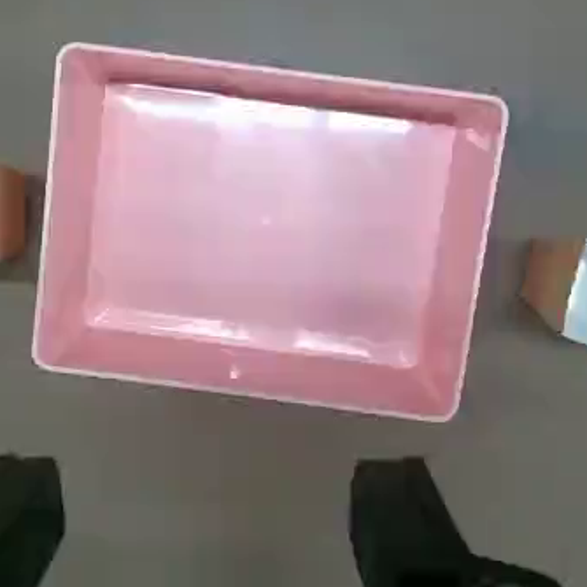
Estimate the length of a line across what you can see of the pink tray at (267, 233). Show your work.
True size ≈ 32.1 cm
Opposite edges: (47, 205), (481, 260)
Apparent size = sqrt((481 - 47)^2 + (260 - 205)^2) = 437 px
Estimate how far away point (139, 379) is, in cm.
50.6
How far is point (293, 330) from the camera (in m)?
0.601
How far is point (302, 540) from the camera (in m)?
0.631
